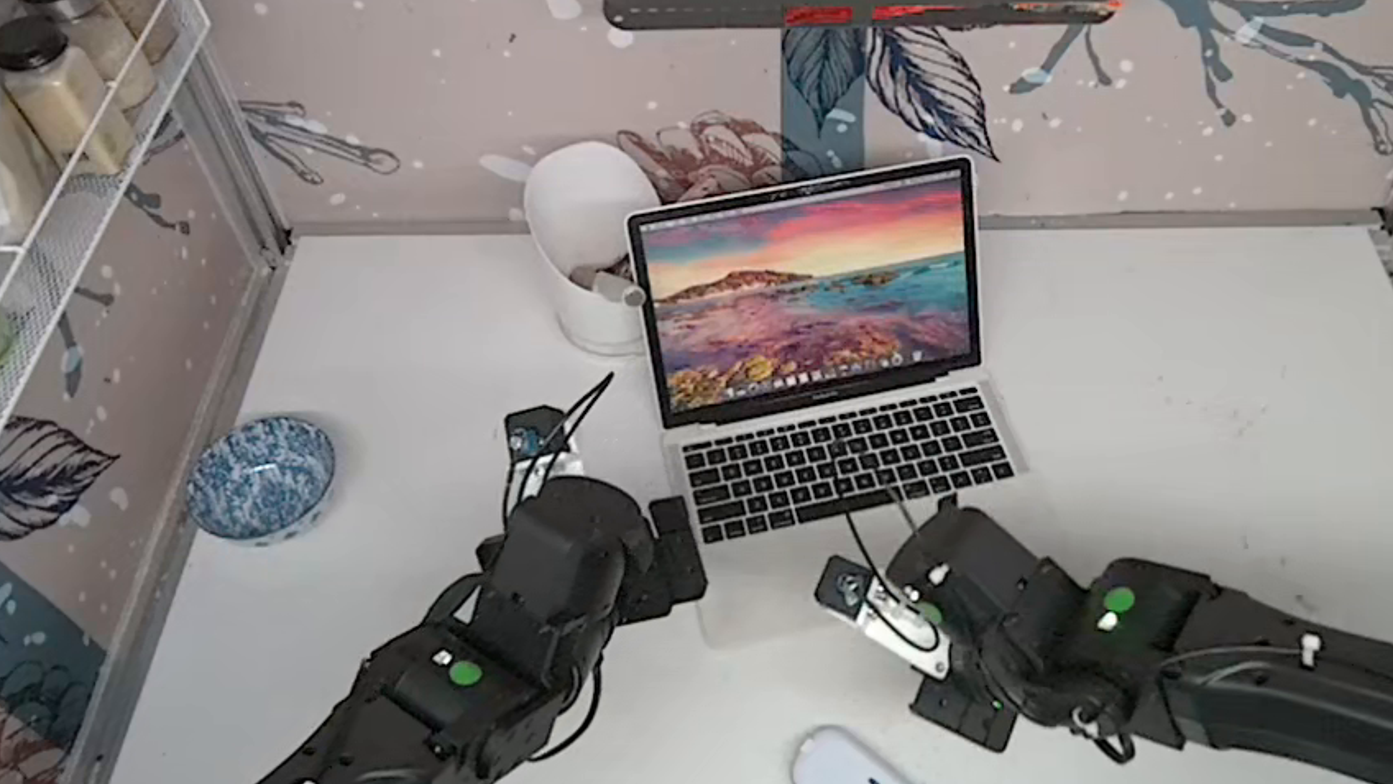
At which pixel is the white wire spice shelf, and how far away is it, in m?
(56, 46), 0.767 m
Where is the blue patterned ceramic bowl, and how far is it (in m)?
(265, 479), 1.033 m
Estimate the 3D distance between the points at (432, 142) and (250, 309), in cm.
26.4
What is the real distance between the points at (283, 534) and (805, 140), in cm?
61.4
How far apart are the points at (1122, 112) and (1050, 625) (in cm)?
71.5
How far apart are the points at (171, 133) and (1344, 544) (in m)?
1.110
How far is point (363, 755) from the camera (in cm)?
53.9
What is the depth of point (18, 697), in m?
0.882
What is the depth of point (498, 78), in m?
1.154
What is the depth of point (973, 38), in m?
1.144
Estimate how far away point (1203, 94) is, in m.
1.200
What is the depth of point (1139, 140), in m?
1.232
